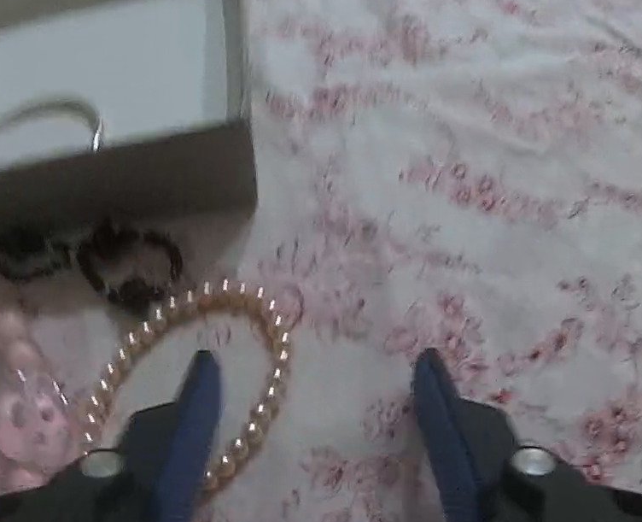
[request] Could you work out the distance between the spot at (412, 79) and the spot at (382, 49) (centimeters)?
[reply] Around 2.7 cm.
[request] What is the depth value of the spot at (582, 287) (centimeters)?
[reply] I'd say 14.7 cm.
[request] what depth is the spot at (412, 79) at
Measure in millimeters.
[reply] Estimated at 211 mm.
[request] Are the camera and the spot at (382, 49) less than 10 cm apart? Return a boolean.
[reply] False
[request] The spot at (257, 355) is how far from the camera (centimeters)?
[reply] The camera is 13.8 cm from the spot at (257, 355).
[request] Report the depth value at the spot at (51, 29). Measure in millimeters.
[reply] 255 mm or so.
